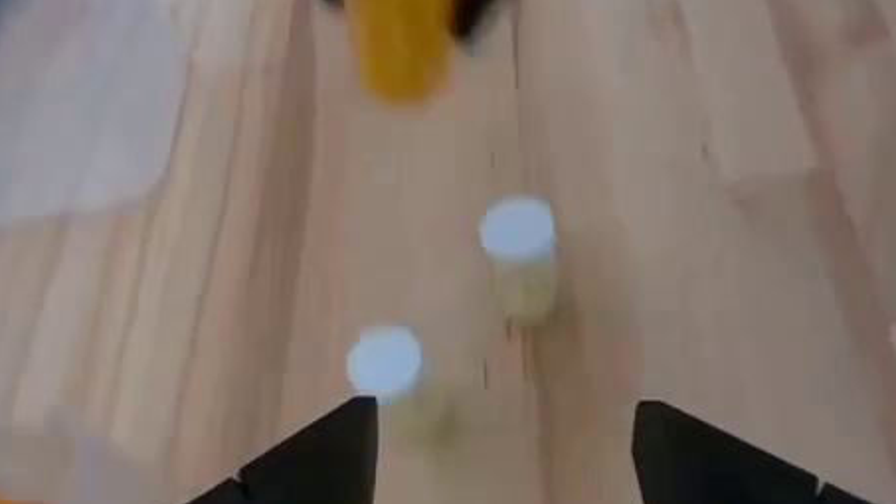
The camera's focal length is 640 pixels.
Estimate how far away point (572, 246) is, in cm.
29.9
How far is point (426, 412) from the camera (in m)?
0.262
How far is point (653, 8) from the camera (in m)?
0.358
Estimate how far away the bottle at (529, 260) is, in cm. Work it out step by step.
True size ≈ 2.4 cm
Edge pixels: (490, 262), (555, 259)
Size in the image = √((555 − 490)² + (262 − 259)²) = 65 px
Distance from the camera = focal length × true size ÷ size in the image = 640 × 2.4 ÷ 65 = 23.6 cm
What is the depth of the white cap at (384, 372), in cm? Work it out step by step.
True size ≈ 2.6 cm
Edge pixels: (384, 327), (384, 402)
Size in the image = 402 − 327 = 75 px
Distance from the camera = focal length × true size ÷ size in the image = 640 × 2.6 ÷ 75 = 22.2 cm
